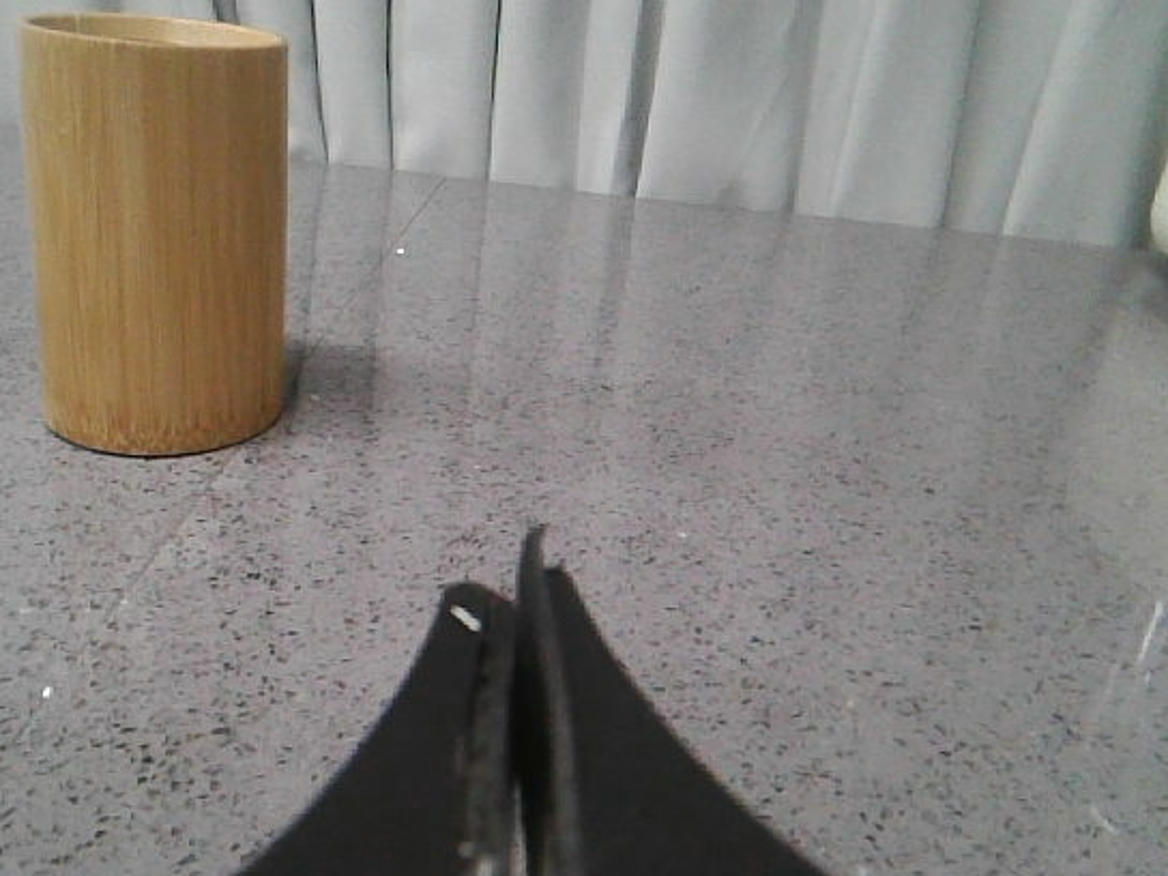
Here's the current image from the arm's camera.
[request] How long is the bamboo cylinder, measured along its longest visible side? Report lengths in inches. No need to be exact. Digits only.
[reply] 6
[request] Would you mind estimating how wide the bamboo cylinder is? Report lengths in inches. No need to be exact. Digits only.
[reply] 3
